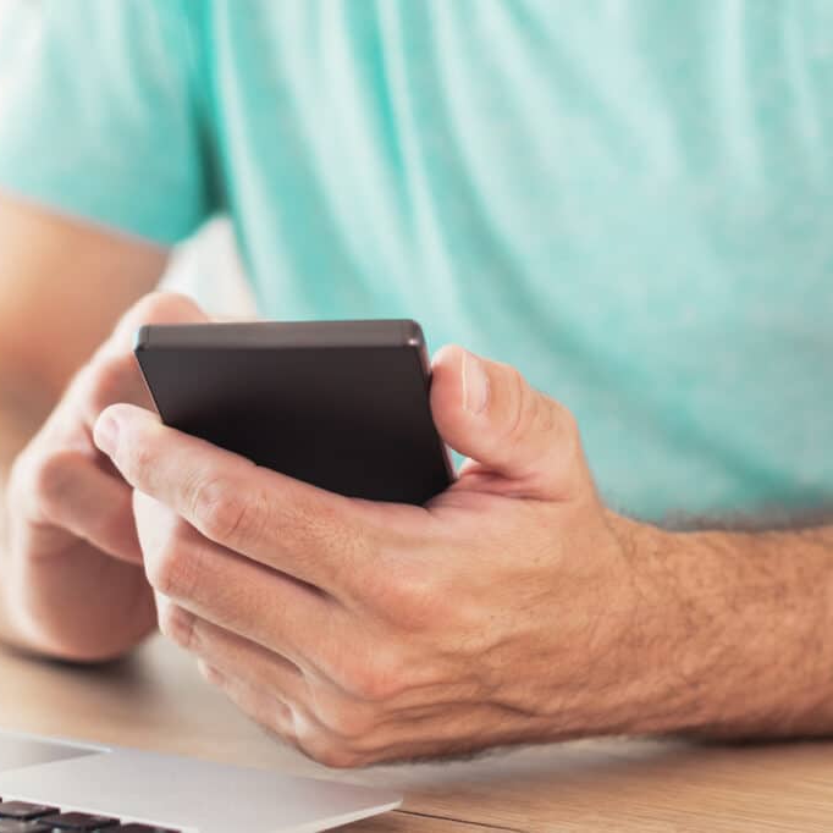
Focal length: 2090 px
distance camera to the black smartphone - 47cm
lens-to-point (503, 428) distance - 48cm
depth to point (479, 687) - 52cm
